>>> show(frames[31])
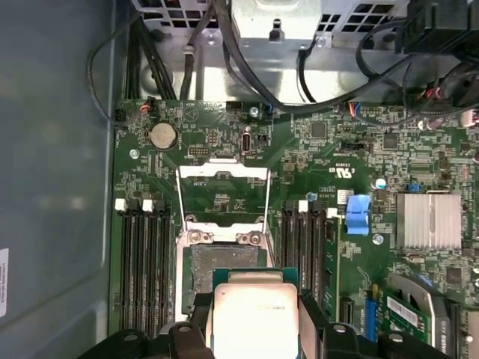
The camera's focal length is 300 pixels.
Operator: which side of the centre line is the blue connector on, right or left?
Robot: right
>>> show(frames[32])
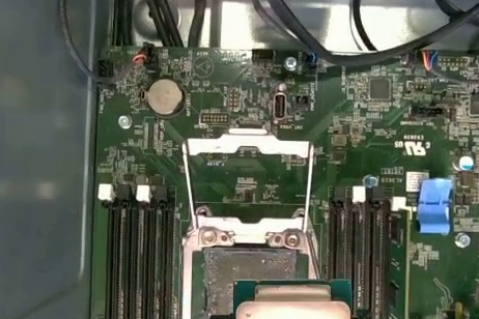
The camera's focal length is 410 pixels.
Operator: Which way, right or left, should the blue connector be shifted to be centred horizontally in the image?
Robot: left
